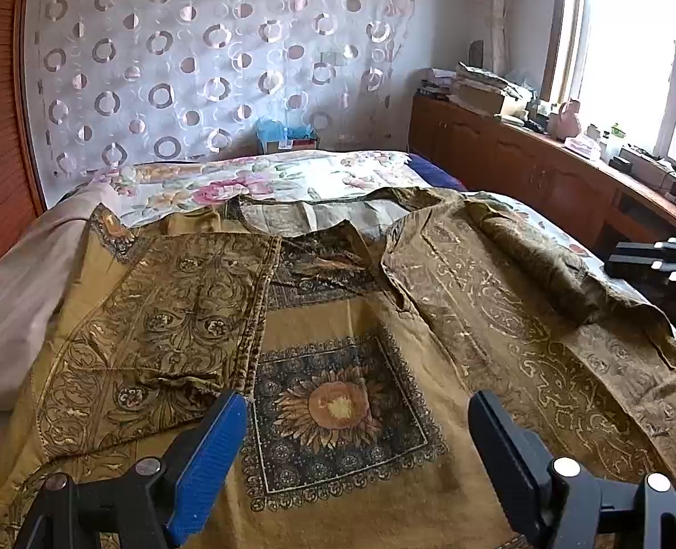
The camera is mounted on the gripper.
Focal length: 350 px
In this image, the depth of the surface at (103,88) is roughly 54.2 in.
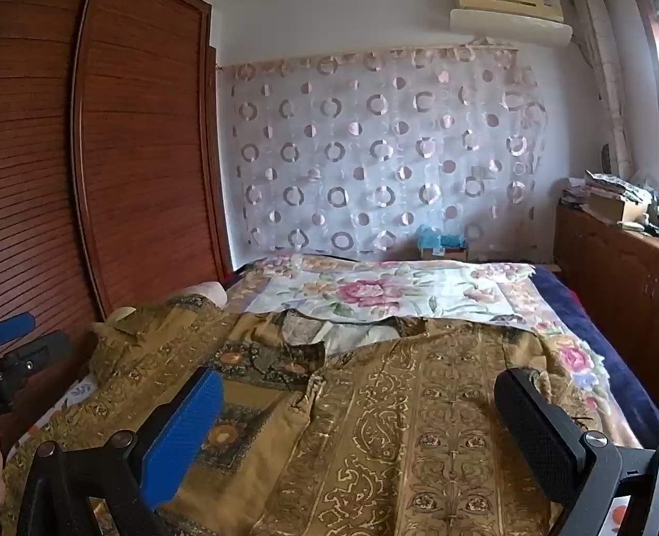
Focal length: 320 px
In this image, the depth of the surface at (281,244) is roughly 92.6 in.
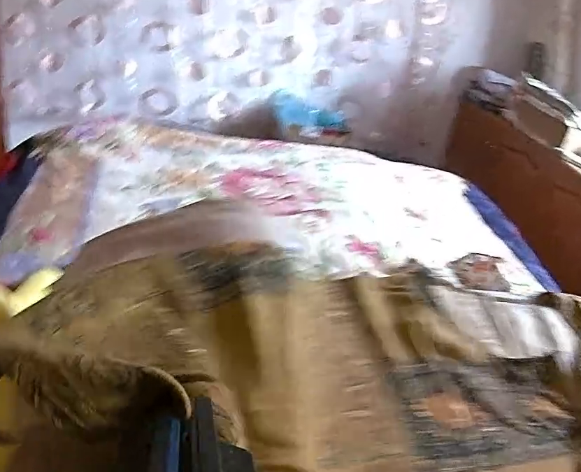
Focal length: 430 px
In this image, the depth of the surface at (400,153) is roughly 85.3 in.
